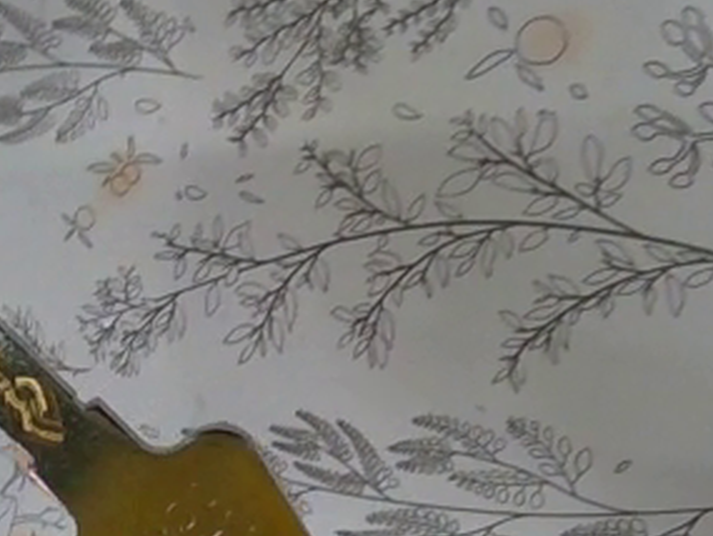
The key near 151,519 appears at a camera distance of 0.099m.
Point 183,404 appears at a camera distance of 0.217m.
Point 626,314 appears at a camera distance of 0.183m.
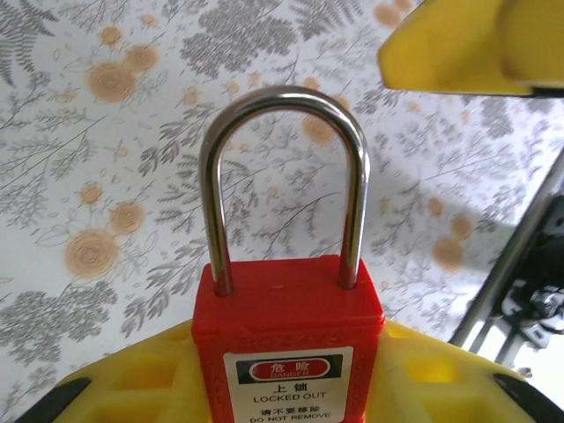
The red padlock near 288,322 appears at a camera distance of 0.066m.
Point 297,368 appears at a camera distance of 0.071m.
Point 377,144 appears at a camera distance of 0.402m.
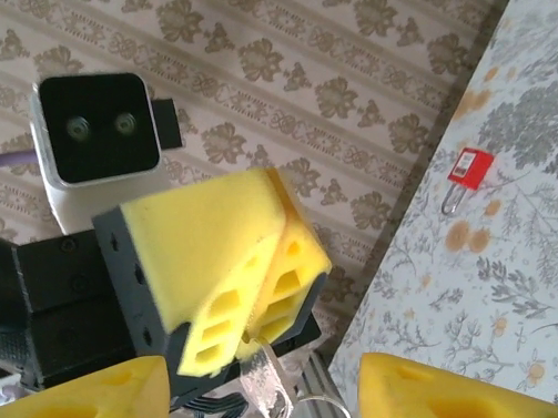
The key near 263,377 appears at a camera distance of 0.120m.
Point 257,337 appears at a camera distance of 0.123m.
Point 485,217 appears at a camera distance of 0.490m.
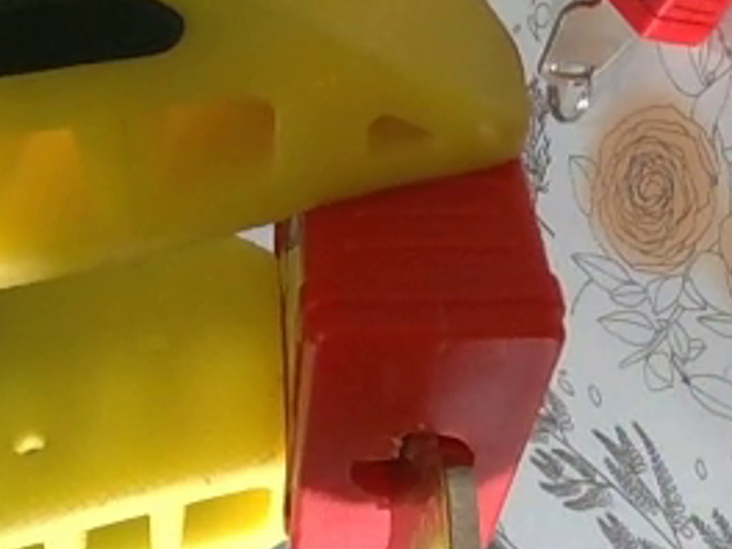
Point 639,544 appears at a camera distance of 0.257m.
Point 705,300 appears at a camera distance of 0.236m.
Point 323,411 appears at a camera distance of 0.086m.
